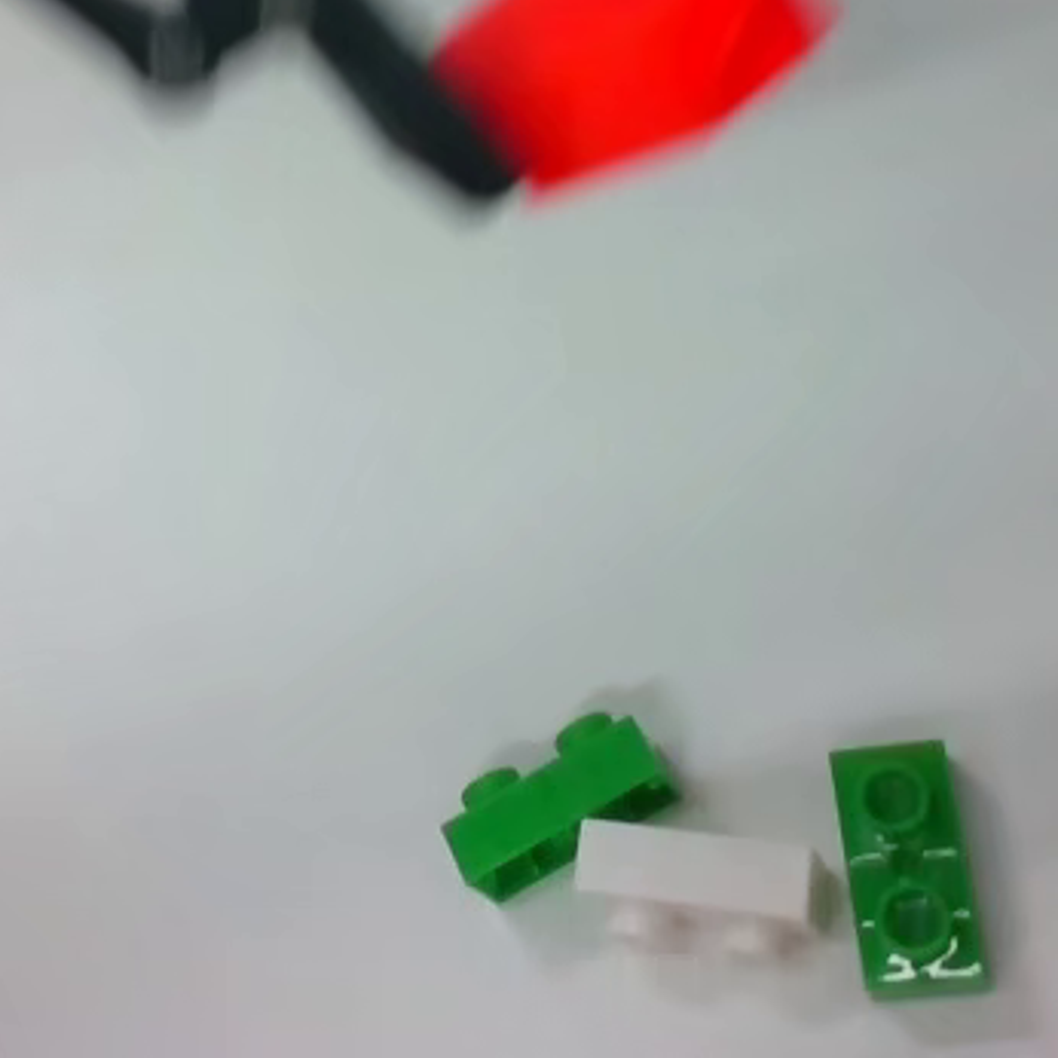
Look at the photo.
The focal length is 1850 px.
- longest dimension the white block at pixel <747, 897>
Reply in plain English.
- Approximately 32 millimetres.
